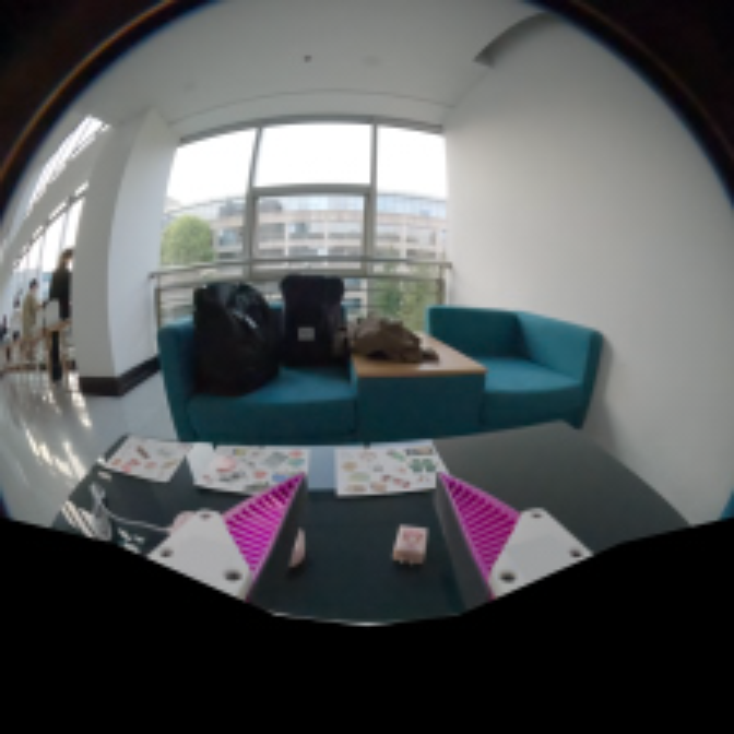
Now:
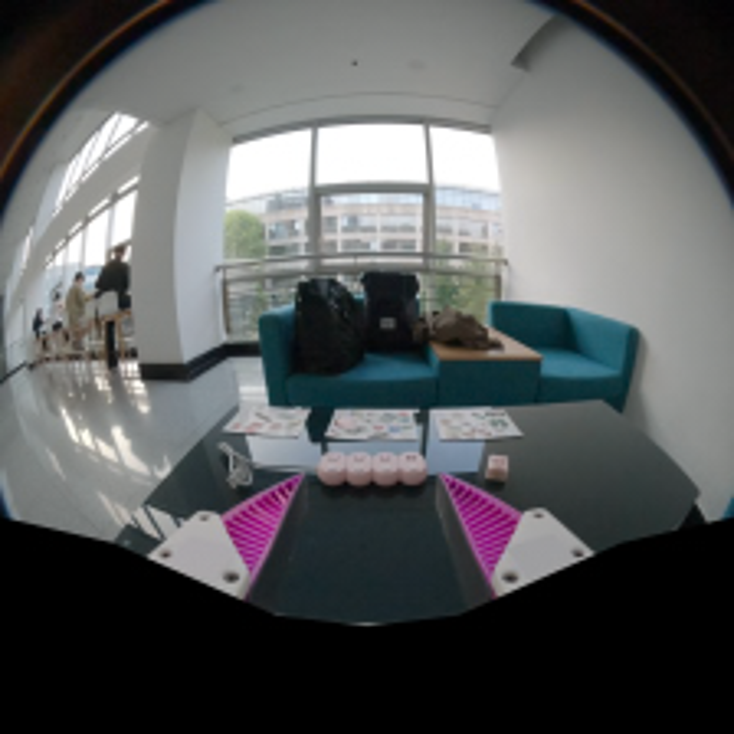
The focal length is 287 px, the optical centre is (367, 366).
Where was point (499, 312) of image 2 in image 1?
[437, 319]
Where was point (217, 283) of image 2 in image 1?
[151, 291]
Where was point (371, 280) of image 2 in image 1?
[290, 285]
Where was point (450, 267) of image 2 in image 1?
[389, 270]
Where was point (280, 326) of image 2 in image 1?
[178, 339]
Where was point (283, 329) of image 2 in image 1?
[182, 343]
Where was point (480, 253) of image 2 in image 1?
[425, 258]
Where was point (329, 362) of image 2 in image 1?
[231, 381]
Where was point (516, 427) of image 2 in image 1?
[446, 471]
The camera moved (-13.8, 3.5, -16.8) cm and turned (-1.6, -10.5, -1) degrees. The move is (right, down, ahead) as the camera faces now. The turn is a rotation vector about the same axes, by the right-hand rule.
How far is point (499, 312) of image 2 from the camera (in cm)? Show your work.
In image 1: (437, 319)
Lens distortion: too large to triangulate
Depth ≈ 162.5 cm
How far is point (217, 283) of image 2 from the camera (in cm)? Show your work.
In image 1: (151, 291)
Lens distortion: too large to triangulate
Depth ≈ 301.6 cm
